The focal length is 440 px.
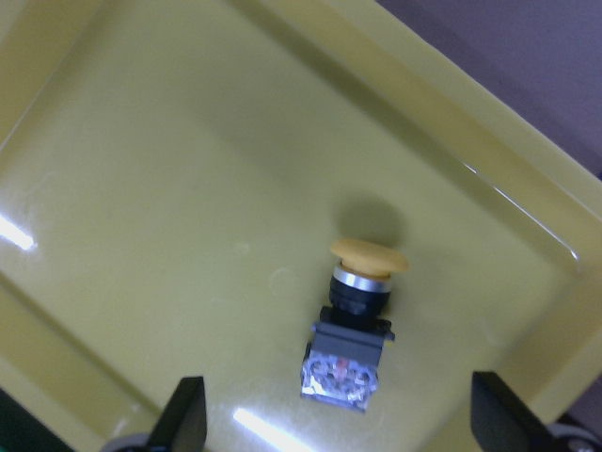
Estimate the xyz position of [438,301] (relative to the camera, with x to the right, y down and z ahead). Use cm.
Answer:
(7.0, 3.9, 22.5)

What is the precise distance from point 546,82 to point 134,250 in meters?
0.229

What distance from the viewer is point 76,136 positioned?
0.237m

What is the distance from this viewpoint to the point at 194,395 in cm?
13.2

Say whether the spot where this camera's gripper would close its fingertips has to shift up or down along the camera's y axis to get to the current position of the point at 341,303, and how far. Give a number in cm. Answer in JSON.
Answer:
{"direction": "up", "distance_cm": 2.2}

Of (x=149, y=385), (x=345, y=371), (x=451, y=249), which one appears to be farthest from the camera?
(x=149, y=385)

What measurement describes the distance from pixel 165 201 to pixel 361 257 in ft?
0.366

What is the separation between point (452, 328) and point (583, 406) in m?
0.079

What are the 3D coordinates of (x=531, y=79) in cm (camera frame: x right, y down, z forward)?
(11.3, -7.2, 21.5)

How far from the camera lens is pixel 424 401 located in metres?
0.230

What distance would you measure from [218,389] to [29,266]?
127 mm

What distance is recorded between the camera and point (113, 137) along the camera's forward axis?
0.773 feet

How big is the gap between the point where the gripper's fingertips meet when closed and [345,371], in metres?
0.043

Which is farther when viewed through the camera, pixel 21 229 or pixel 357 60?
pixel 21 229

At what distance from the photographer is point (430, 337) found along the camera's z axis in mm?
227

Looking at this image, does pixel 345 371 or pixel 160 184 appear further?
pixel 160 184

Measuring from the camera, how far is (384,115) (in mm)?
221

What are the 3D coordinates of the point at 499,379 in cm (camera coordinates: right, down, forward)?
(6.1, 4.8, 13.6)

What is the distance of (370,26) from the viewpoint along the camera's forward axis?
0.190 m

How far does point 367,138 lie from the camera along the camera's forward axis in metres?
0.223

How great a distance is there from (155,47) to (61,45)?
2.02 inches

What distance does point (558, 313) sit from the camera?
0.704ft

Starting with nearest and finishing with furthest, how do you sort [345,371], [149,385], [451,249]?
[345,371]
[451,249]
[149,385]

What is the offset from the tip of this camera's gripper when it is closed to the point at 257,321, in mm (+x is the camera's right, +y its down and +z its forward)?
(-36, -6, 75)

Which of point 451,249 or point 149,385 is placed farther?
point 149,385

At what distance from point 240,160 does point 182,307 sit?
0.085m

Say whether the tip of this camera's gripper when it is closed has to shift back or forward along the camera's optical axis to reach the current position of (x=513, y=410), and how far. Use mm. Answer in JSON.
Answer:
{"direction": "back", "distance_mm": 42}
